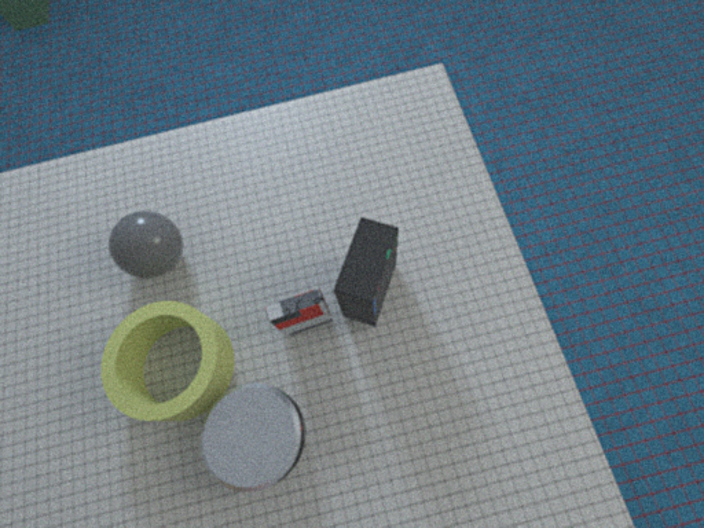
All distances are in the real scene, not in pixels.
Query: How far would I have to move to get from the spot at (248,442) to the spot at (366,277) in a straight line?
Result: 16.7 centimeters
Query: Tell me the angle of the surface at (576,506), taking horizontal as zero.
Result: 0°
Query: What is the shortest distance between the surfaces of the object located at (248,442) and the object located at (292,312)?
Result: 4.7 centimeters
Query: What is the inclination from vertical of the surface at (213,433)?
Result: 90°
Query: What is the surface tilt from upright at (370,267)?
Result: 90°
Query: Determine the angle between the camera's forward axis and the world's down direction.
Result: 21°
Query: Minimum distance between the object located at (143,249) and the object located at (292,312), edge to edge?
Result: 11.7 centimeters
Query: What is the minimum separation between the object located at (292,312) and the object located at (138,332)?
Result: 5.1 centimeters
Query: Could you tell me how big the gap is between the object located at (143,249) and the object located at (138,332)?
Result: 3.4 centimeters
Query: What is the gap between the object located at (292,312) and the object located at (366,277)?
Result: 1.0 centimeters
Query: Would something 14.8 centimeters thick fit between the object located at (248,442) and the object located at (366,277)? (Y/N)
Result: N
